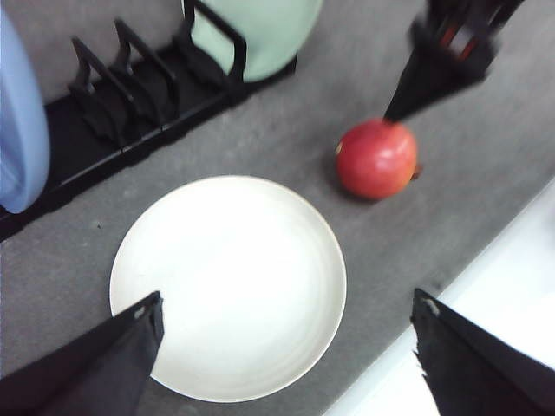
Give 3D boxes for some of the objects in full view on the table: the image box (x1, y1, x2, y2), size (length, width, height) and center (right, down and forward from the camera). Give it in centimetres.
red pomegranate: [336, 119, 417, 199], [7.2, 6.8, 7.3], [9.8, -4.2, 40.7] cm

